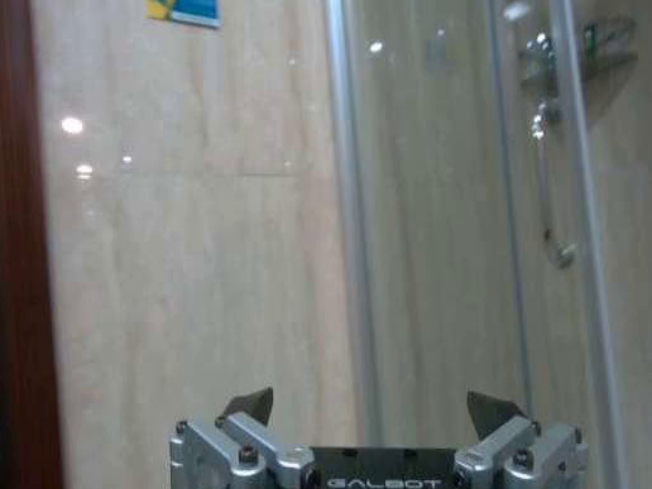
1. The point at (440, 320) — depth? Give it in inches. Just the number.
26.5
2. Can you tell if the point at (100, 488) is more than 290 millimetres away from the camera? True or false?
true
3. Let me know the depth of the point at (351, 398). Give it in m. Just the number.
0.834
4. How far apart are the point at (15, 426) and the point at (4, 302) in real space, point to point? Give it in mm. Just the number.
130
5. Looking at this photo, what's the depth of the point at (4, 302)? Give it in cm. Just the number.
59.6
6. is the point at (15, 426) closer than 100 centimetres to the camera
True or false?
true
